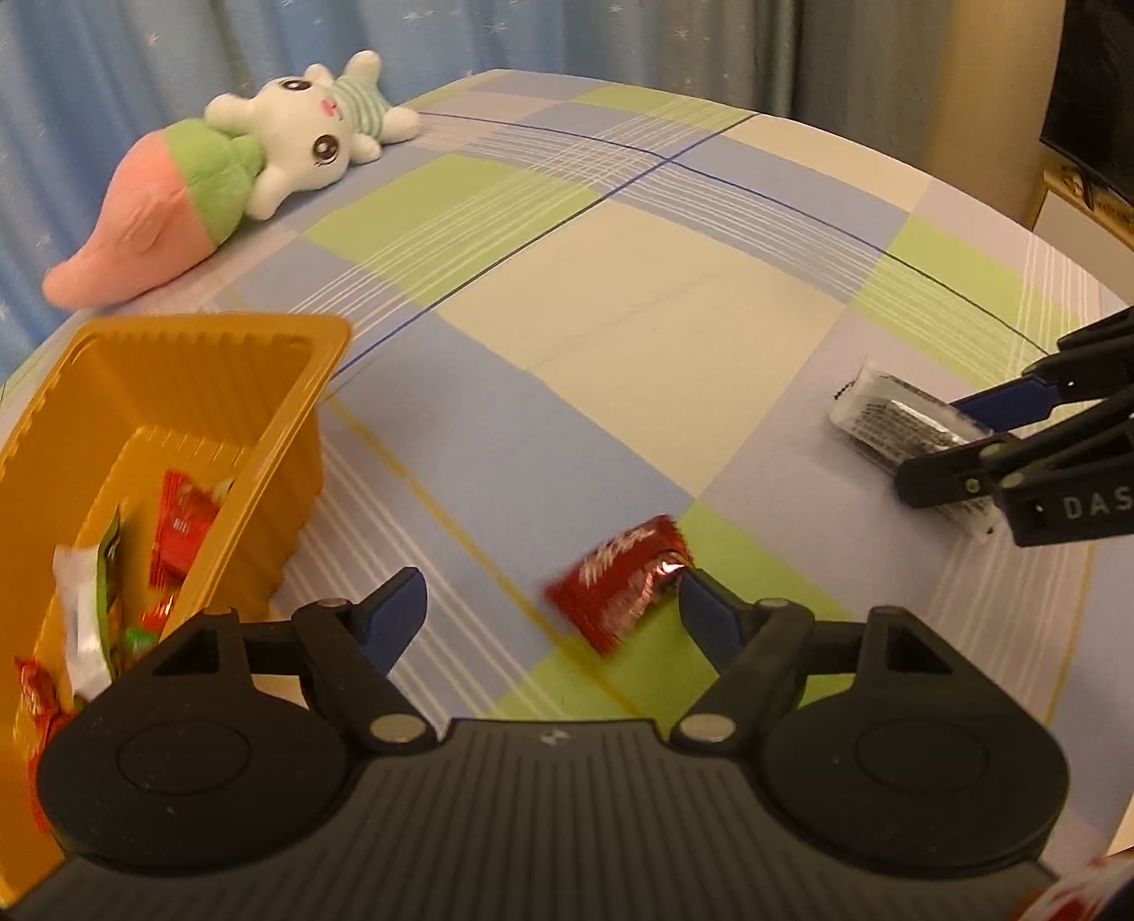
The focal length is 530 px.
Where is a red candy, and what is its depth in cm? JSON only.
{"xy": [608, 589], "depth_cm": 15.9}
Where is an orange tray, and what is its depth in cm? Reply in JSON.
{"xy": [214, 397], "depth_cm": 21.1}
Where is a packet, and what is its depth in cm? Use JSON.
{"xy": [895, 424], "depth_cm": 17.3}
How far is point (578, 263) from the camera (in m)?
0.281
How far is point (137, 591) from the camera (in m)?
0.185
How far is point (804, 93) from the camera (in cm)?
100.0
